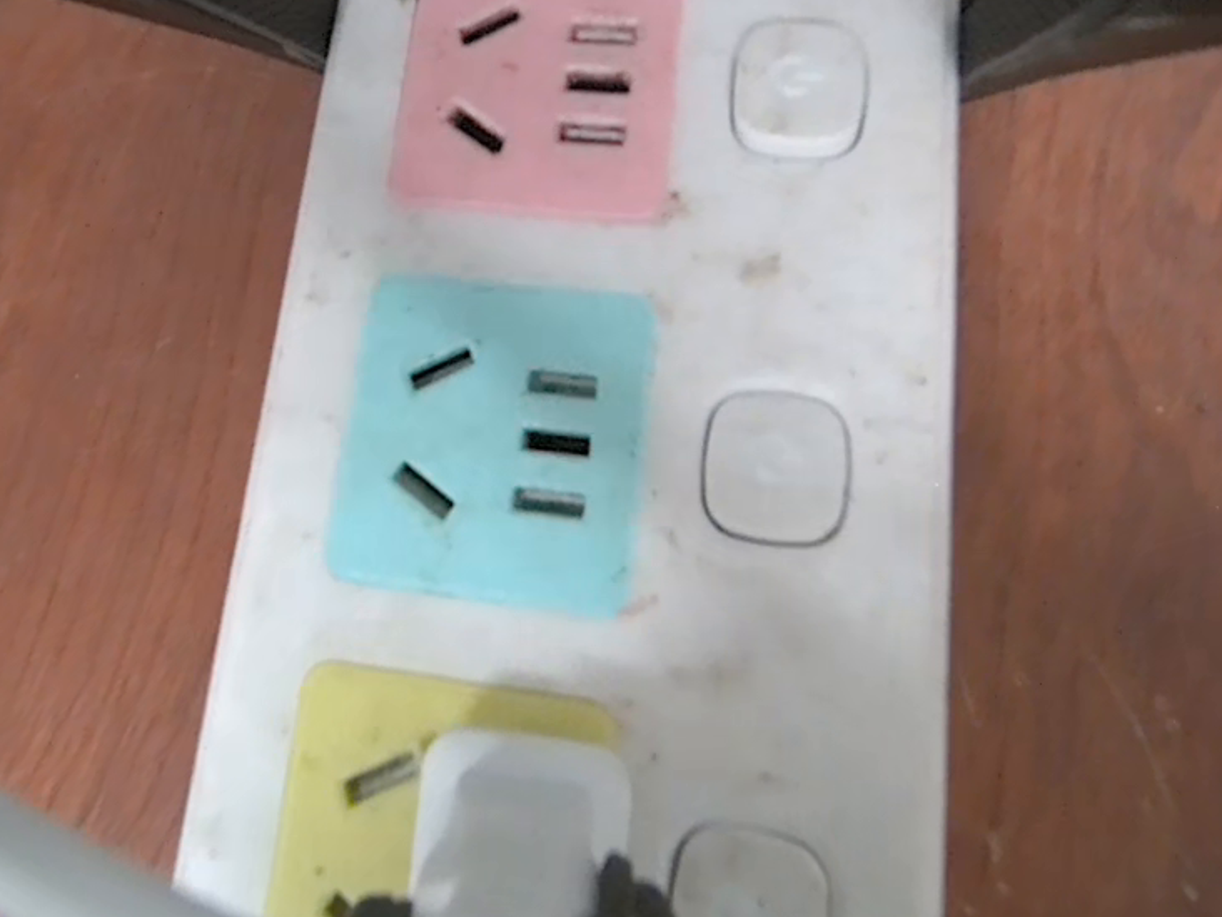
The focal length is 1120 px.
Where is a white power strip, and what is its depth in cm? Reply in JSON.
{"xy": [762, 648], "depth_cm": 11.3}
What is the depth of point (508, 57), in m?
0.13
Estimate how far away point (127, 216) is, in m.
0.17
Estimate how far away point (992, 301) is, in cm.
15.2
